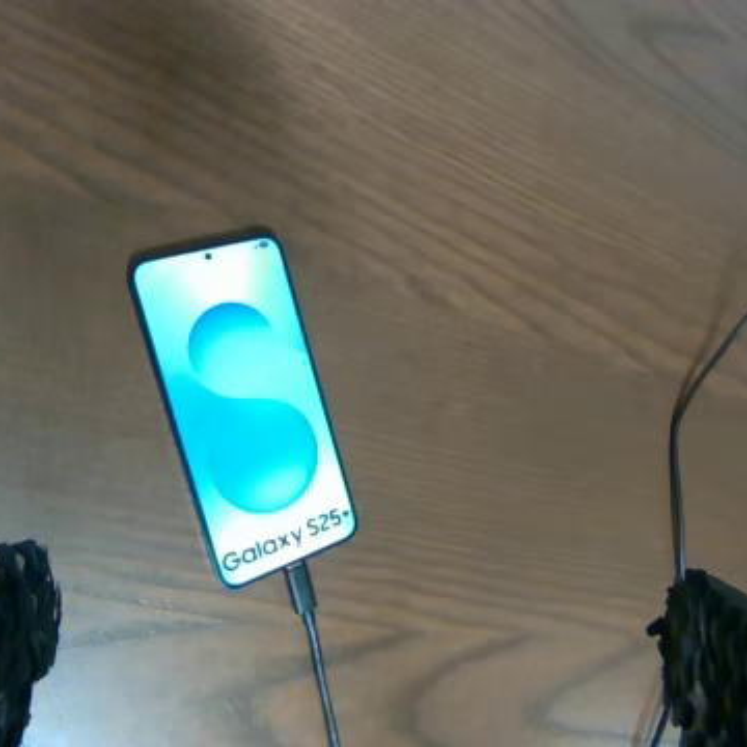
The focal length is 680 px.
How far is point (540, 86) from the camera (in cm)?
43.0
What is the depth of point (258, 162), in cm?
33.6
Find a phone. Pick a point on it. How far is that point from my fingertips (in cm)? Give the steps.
Where the fingertips would meet: at (352, 613), depth ≈ 9.5 cm
Phone: at (210, 283), depth ≈ 31.1 cm
Ahead = object depth − fingertip depth = 31.1 − 9.5 = 21.6 cm
Right of the fingertips ≈ -6.8 cm
Down from the fingertips ≈ -7.6 cm
Total distance = √(ahead² + right² + down²) = √(21.6² + (-6.8)² + (-7.6)²) = 23.9 cm
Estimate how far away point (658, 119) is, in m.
0.484
